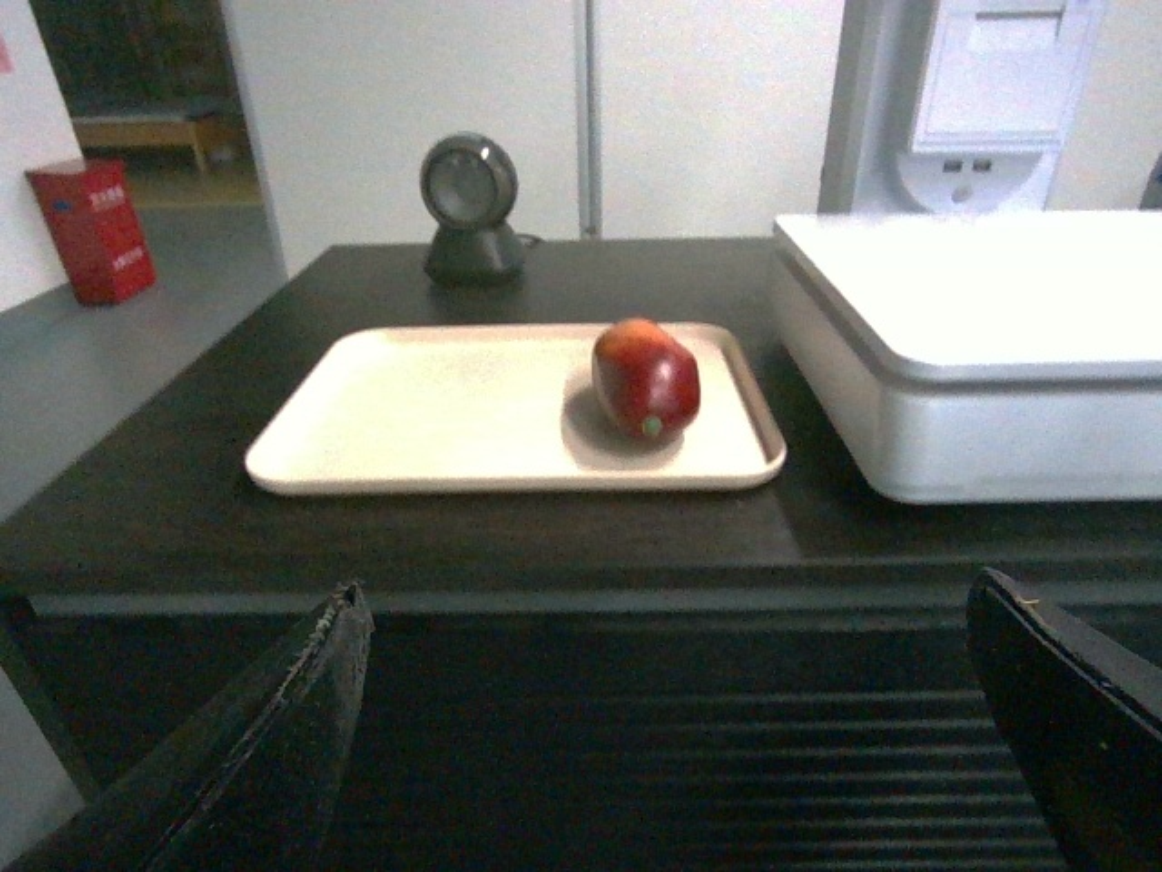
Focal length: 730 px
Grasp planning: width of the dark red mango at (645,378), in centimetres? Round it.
Around 6 cm, I'd say.
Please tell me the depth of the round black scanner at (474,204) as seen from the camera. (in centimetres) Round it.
I'd estimate 69 cm.
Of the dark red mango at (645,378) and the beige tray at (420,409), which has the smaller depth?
The dark red mango sits closer.
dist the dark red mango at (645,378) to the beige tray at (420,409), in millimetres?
Straight line: 162 mm.
